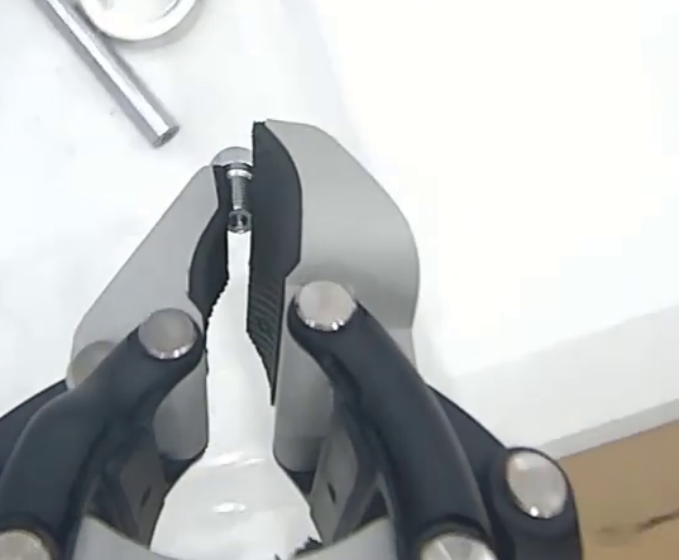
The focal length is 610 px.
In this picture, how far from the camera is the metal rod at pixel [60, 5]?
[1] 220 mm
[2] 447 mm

1

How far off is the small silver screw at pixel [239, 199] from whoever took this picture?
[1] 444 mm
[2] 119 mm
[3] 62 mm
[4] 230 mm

2

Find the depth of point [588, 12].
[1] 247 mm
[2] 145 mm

1

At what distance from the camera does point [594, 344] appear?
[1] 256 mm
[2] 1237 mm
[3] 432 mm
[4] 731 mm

1

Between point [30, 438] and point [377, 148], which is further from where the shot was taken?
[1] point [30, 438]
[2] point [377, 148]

2

